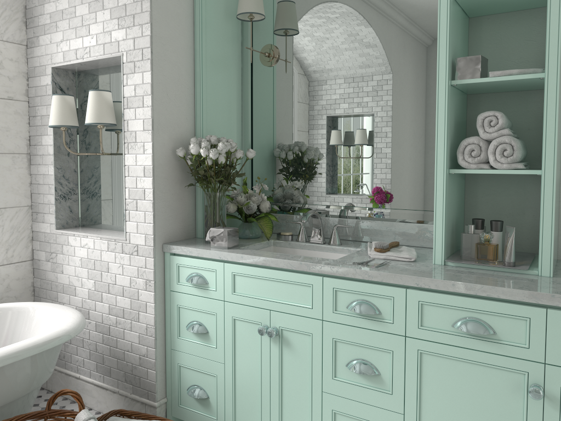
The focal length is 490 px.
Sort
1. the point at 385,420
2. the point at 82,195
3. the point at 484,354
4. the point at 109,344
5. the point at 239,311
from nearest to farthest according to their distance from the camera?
the point at 484,354, the point at 385,420, the point at 239,311, the point at 109,344, the point at 82,195

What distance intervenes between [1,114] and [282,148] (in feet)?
6.20

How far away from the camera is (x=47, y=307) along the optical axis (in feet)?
9.51

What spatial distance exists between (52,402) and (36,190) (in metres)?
1.63

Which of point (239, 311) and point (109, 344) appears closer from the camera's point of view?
point (239, 311)

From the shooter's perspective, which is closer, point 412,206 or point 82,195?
point 412,206

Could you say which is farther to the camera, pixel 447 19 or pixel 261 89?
pixel 261 89

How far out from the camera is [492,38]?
253 cm

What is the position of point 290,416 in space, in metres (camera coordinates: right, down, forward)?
(0.05, 1.15, 2.46)

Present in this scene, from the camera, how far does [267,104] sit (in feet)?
10.8

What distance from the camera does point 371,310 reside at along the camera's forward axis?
2173 mm

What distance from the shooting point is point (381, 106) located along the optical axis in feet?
9.40

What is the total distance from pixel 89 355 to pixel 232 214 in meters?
1.31

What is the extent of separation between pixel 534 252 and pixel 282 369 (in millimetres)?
1415

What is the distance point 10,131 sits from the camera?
3289 millimetres

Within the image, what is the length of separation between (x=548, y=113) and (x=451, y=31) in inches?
22.5

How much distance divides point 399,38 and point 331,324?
1.65 meters

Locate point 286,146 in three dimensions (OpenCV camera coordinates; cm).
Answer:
(4, -29, 322)

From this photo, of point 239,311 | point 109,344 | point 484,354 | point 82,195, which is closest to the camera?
point 484,354

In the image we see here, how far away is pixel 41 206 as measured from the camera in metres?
3.37

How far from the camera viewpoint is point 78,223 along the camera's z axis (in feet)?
11.3

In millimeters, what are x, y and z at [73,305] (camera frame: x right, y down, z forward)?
(-1376, 765, 3231)

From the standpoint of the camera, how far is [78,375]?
127 inches
